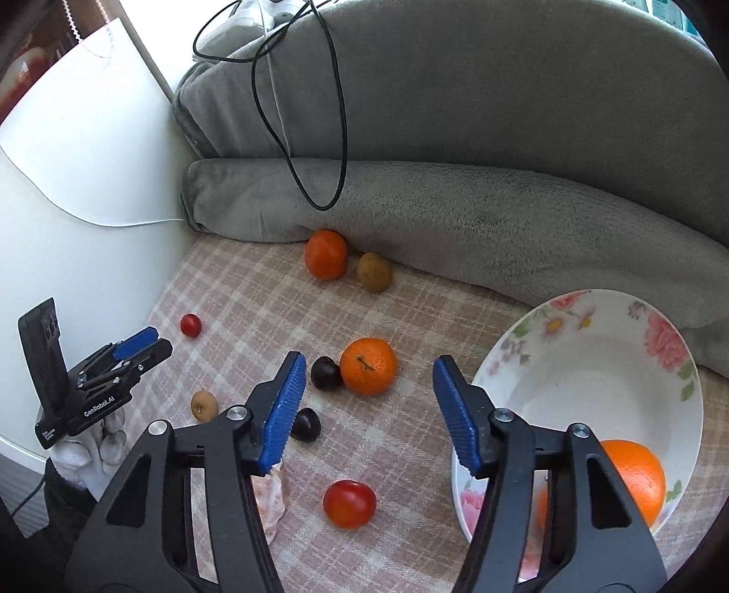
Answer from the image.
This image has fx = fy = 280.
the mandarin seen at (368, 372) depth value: 0.161 meters
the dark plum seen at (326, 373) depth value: 0.182 meters
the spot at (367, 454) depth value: 0.159 meters
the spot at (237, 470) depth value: 0.051 meters
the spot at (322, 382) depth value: 0.183 meters
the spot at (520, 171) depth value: 0.150 meters
